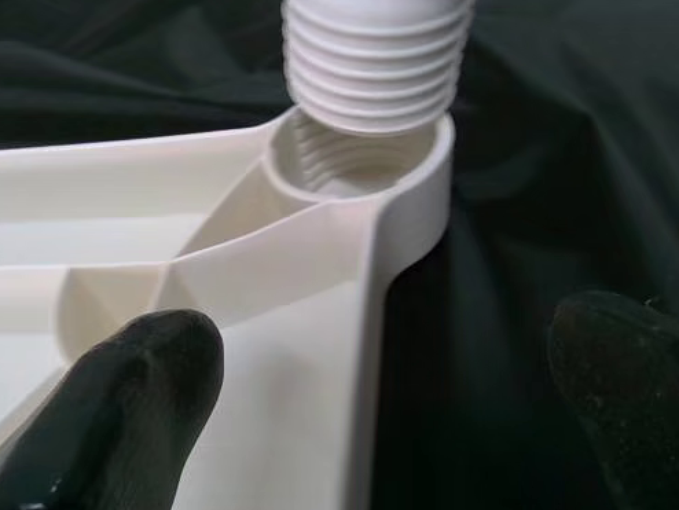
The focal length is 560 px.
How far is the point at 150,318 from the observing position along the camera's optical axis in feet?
0.306

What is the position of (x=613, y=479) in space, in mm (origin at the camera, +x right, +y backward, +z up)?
(41, -82, -34)

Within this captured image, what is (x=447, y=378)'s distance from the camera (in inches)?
6.74

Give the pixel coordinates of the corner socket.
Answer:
(362,180)

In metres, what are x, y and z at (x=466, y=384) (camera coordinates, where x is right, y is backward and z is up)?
(0.039, -0.168, -0.039)

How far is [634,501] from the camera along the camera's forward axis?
0.250 feet

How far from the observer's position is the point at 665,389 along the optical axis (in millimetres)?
72

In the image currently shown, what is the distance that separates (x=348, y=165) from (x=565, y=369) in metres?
0.124

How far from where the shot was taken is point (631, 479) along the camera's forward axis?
3.04 inches

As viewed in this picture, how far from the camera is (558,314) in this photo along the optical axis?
0.099m

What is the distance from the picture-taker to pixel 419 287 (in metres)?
0.199

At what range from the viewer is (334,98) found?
0.503 feet

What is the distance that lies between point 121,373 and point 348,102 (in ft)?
0.346

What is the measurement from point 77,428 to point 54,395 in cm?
1.0
